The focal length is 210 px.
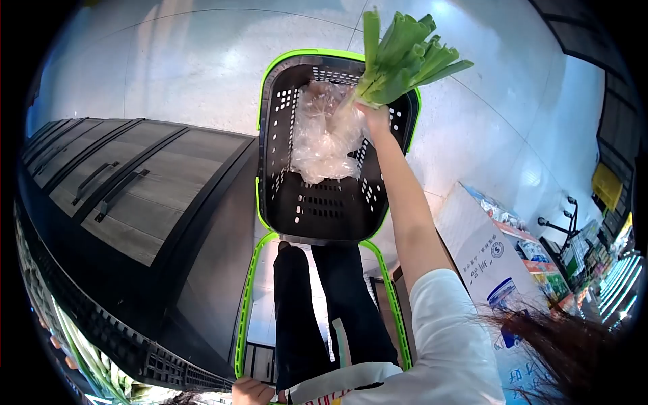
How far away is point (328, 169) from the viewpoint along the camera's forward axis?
736mm

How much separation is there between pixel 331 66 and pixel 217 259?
572mm

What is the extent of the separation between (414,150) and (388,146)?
55.5cm

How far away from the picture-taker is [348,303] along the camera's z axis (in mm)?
528

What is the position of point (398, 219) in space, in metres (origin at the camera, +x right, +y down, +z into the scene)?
(0.122, 0.030, 0.371)

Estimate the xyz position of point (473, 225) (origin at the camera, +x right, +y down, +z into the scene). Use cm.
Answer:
(67.0, 10.1, 81.9)

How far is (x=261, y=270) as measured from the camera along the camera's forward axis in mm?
1380

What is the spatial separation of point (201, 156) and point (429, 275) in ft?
2.30

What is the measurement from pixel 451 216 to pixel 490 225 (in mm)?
267

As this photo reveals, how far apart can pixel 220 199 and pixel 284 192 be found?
0.769 feet

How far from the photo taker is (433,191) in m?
1.03

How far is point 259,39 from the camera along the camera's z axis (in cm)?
58.9

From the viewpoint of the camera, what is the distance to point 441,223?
106.0cm

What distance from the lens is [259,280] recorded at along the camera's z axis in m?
1.44

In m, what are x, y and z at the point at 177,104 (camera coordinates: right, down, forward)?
(-0.744, -0.479, 0.707)

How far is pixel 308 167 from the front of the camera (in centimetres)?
72.5

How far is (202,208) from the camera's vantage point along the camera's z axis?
1.402ft

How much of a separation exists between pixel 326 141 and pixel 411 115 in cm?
34.5
